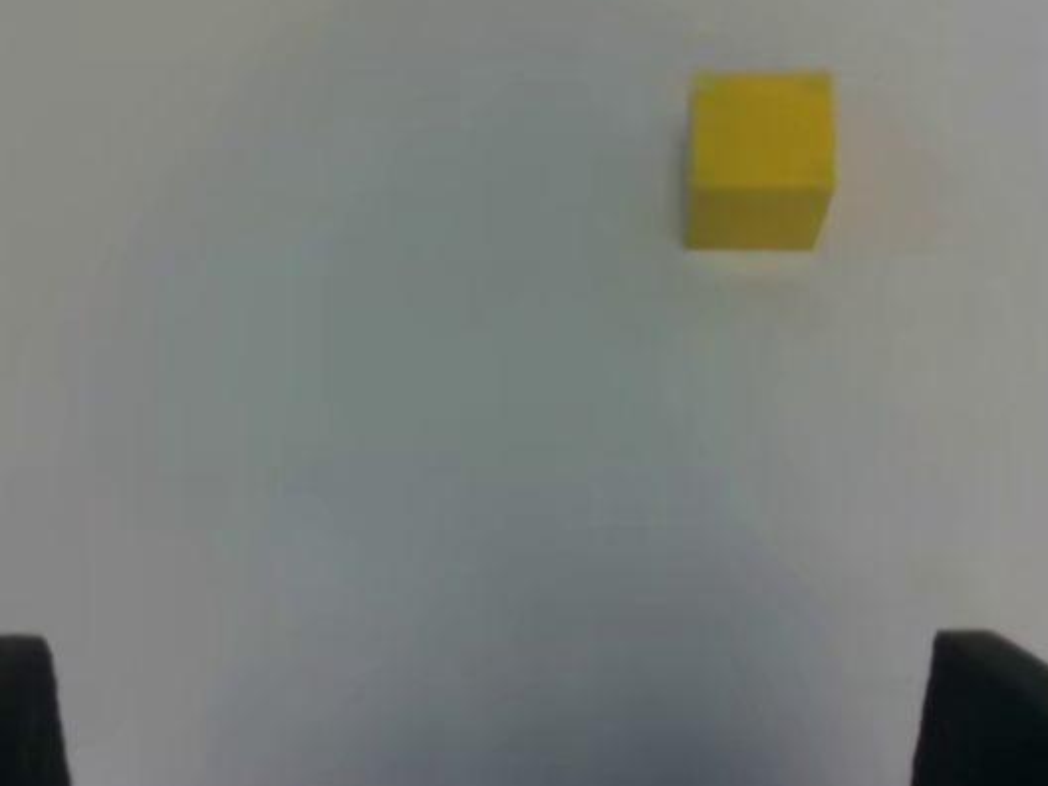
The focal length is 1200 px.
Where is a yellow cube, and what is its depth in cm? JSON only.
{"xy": [759, 159], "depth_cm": 35.2}
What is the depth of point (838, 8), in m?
0.43
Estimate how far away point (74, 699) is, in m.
0.35
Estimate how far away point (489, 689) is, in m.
0.34
